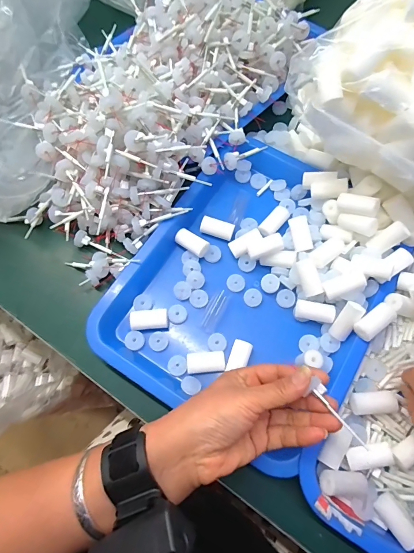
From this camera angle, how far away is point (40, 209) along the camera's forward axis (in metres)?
0.422

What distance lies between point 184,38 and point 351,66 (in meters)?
0.225

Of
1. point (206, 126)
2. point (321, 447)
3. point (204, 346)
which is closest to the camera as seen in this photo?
point (321, 447)

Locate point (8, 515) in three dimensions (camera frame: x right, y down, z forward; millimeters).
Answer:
(-141, 169, 239)

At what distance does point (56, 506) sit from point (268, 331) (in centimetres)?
25.0

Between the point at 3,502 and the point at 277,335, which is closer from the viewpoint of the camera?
the point at 3,502

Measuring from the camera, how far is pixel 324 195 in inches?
15.33

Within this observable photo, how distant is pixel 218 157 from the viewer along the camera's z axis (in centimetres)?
42.5

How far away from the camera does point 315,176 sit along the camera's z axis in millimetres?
403

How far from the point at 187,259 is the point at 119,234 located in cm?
8.6

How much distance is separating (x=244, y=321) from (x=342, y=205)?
0.169m

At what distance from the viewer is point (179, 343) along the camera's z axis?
0.375m

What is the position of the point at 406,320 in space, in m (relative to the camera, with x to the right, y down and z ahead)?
(0.219, 0.048, 0.369)

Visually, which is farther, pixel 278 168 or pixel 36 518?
pixel 278 168

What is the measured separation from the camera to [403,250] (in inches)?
14.20

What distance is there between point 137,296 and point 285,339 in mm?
176

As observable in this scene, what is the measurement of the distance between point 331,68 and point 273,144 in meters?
0.161

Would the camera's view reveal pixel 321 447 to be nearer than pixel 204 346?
Yes

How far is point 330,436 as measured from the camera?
1.047ft

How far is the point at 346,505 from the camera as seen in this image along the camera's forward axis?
308 millimetres

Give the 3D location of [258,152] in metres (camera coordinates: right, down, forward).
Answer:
(0.067, -0.162, 0.439)

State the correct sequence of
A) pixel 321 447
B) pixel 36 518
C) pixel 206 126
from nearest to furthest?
pixel 36 518
pixel 321 447
pixel 206 126

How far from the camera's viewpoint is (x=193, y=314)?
1.268ft
